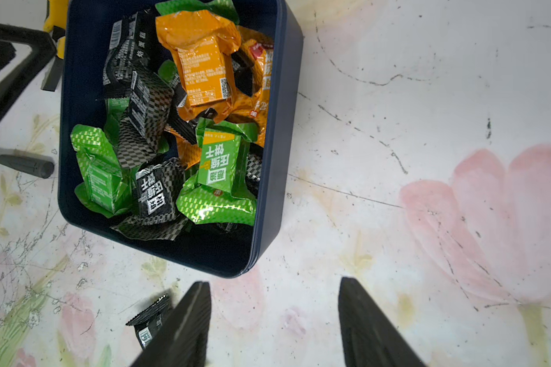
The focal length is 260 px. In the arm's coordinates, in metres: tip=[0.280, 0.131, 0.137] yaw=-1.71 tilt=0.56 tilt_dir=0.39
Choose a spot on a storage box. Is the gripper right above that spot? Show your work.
Storage box: at (284, 143)
Where the gripper would land: (319, 215)
Error right in the picture ≈ -0.023 m
Error up in the picture ≈ 0.054 m
Picture right, in the arm's axes = (cos(yaw), sin(yaw)) = (cos(-1.71), sin(-1.71)) = (-0.139, -0.990)
Picture up, in the arm's axes = (-sin(yaw), cos(yaw)) = (0.990, -0.139)
Move = error right × picture right + error up × picture up = -0.023 × (-0.139, -0.990) + 0.054 × (0.990, -0.139) = (0.057, 0.015) m
Goal = tip + move = (0.280, 0.131) + (0.057, 0.015) = (0.337, 0.146) m
Length of the move = √(0.057² + 0.015²) = 0.059 m
Lined up (within 0.02 m)? 0.059 ≥ 0.02, so no
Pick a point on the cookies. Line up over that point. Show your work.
Cookies: at (180, 119)
Where the gripper would land: (319, 215)
Error right in the picture ≈ -0.109 m
Error up in the picture ≈ 0.073 m
Picture right, in the arm's axes = (cos(yaw), sin(yaw)) = (cos(-1.71), sin(-1.71)) = (-0.139, -0.990)
Picture up, in the arm's axes = (-sin(yaw), cos(yaw)) = (0.990, -0.139)
Move = error right × picture right + error up × picture up = -0.109 × (-0.139, -0.990) + 0.073 × (0.990, -0.139) = (0.087, 0.098) m
Goal = tip + move = (0.280, 0.131) + (0.087, 0.098) = (0.367, 0.229) m
Length of the move = √(0.087² + 0.098²) = 0.131 m
Already lined up (within 0.02 m)? 0.131 ≥ 0.02, so no
